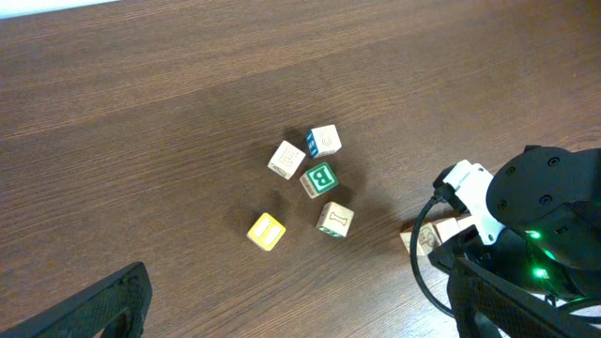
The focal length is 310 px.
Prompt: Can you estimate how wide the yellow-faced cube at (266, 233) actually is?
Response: That'd be about 0.030 m.

